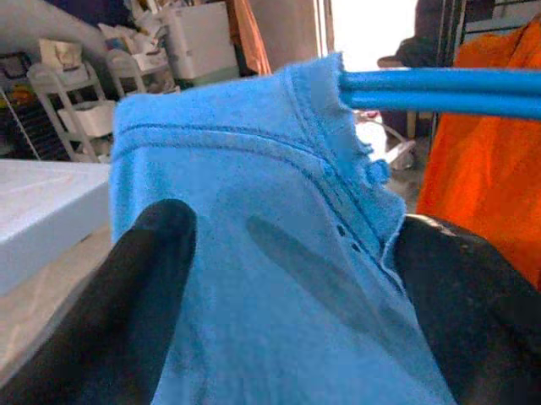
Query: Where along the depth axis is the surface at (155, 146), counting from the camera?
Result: The surface at (155, 146) sits about 11.3 centimeters away.
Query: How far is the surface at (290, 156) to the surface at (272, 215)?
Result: About 2.2 centimeters, straight-line.
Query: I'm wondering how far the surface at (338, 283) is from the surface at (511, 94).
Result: ~6.9 centimeters
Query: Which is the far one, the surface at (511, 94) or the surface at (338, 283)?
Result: The surface at (338, 283) is further.
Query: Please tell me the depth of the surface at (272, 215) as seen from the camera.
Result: The surface at (272, 215) sits about 10.7 centimeters away.
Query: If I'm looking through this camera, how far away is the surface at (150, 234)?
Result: 7.6 centimeters from the camera.
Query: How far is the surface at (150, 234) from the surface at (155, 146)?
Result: approx 4.6 centimeters
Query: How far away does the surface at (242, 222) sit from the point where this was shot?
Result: The surface at (242, 222) sits about 11.3 centimeters away.
